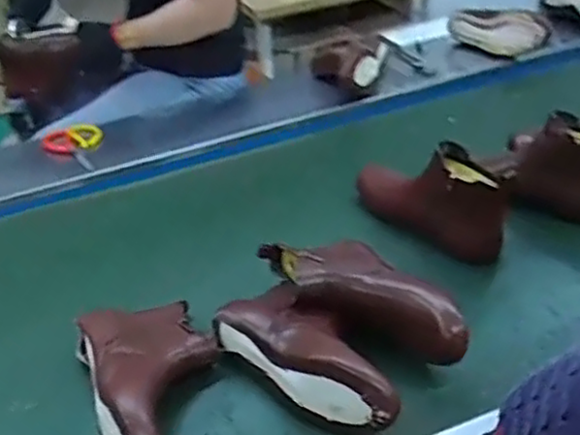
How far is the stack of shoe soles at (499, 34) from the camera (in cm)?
143.0
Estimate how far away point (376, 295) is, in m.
0.794
